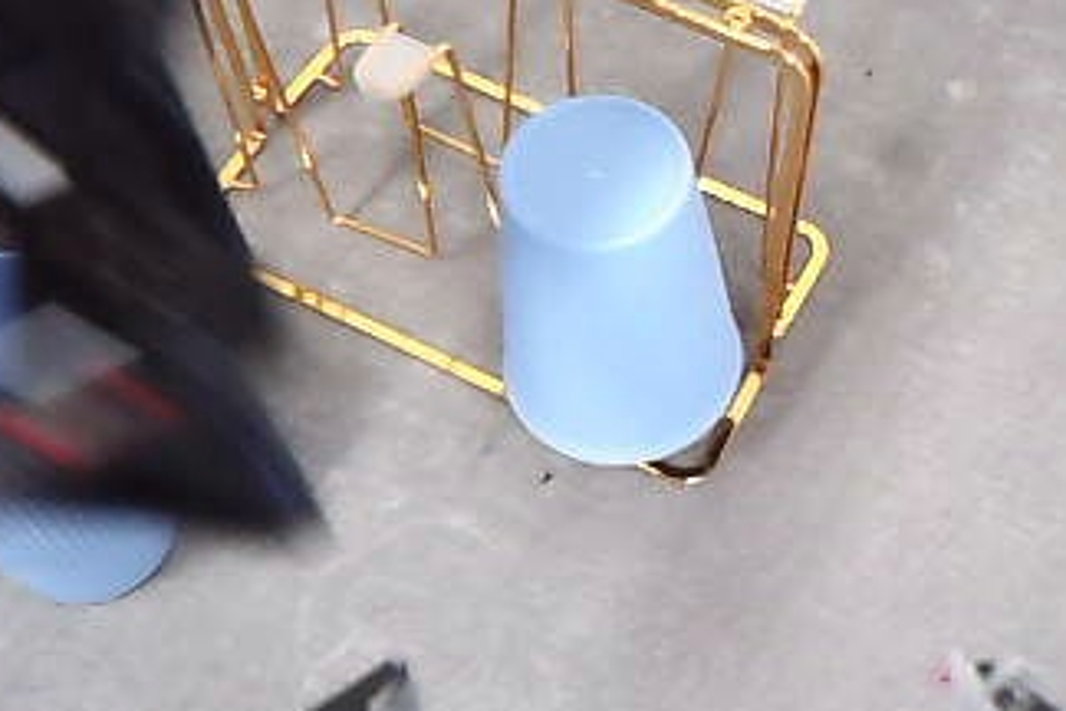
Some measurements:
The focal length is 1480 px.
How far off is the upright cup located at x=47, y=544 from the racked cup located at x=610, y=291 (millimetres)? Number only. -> 189
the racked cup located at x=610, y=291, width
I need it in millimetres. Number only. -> 68
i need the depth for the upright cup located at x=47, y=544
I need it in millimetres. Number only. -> 448
